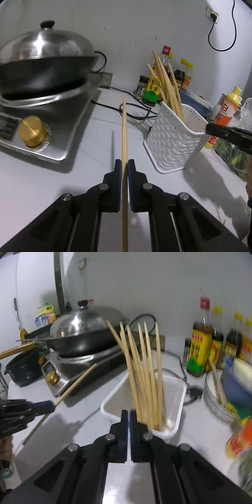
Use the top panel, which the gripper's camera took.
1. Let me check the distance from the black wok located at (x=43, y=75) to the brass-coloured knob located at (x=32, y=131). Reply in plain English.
A straight line from the black wok located at (x=43, y=75) to the brass-coloured knob located at (x=32, y=131) would be 10.3 cm long.
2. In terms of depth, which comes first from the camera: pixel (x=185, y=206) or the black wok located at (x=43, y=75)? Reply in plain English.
Of the two, pixel (x=185, y=206) and the black wok located at (x=43, y=75), the one nearest the camera is pixel (x=185, y=206).
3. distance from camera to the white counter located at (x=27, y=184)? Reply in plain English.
The estimated depth of the white counter located at (x=27, y=184) from the camera is 13.1 cm.
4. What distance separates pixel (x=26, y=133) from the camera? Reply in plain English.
The estimated depth of pixel (x=26, y=133) from the camera is 11.2 cm.
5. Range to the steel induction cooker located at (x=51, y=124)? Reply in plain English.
In this image, the depth of the steel induction cooker located at (x=51, y=124) is roughly 15.5 cm.
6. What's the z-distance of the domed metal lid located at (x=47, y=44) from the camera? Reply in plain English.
Seen from the camera, the domed metal lid located at (x=47, y=44) lies at a depth of 14.8 cm.
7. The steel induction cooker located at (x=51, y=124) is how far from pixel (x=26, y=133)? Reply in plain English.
The 3D distance between pixel (x=26, y=133) and the steel induction cooker located at (x=51, y=124) comes to 4.6 cm.
